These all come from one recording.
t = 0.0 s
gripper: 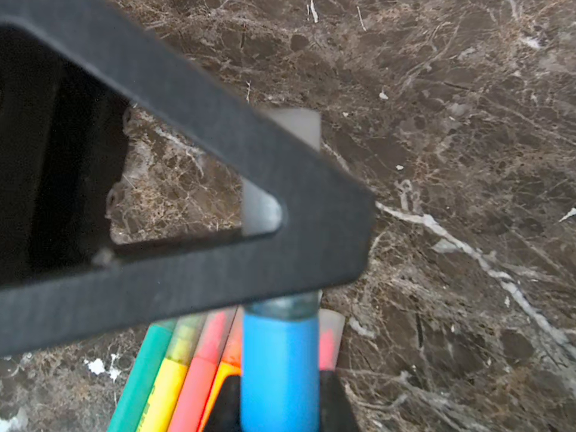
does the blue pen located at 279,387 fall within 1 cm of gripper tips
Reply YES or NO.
NO
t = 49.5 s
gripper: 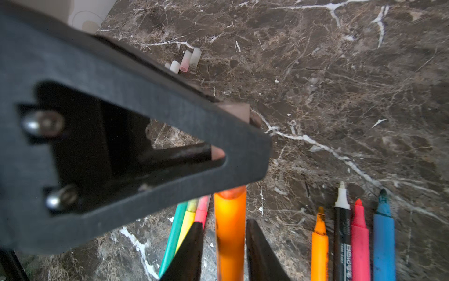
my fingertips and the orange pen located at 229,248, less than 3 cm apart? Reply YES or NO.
YES
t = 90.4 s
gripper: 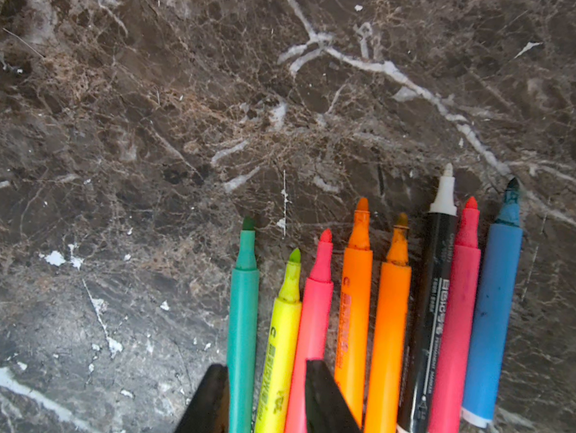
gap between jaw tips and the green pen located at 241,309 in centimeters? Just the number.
7.8
